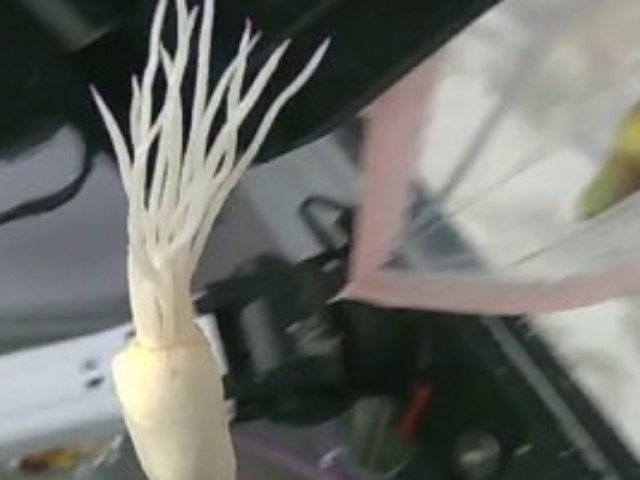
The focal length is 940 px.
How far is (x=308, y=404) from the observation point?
0.512 metres

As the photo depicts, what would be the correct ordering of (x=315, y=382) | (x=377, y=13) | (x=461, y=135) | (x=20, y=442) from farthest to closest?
(x=461, y=135)
(x=315, y=382)
(x=20, y=442)
(x=377, y=13)

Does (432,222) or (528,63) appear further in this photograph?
(432,222)

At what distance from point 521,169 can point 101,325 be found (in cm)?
48.2

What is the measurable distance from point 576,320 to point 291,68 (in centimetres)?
33.8

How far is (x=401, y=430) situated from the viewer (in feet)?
1.963

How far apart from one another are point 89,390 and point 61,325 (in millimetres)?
394

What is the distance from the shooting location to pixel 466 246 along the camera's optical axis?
56.3cm

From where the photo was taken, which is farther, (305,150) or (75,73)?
(305,150)

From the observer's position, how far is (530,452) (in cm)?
52.0

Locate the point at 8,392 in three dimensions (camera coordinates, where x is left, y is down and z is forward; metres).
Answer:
(0.159, 0.077, 0.466)

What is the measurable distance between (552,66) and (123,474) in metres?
0.612

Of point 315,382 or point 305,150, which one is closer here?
point 315,382

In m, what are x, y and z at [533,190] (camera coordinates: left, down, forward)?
(-0.114, -0.025, 0.524)

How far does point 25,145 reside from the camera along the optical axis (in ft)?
0.675

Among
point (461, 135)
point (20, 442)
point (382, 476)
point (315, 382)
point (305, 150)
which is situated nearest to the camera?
point (20, 442)

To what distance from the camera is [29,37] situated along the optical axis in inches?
6.65

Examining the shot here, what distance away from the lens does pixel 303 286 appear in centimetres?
51.4

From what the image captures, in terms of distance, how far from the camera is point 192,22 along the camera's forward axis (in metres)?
0.185

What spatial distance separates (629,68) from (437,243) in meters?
0.153

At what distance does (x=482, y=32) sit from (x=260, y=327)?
0.683ft

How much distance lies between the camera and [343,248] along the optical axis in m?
0.636

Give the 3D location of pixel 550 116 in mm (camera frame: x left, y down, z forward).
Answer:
(-119, -62, 515)
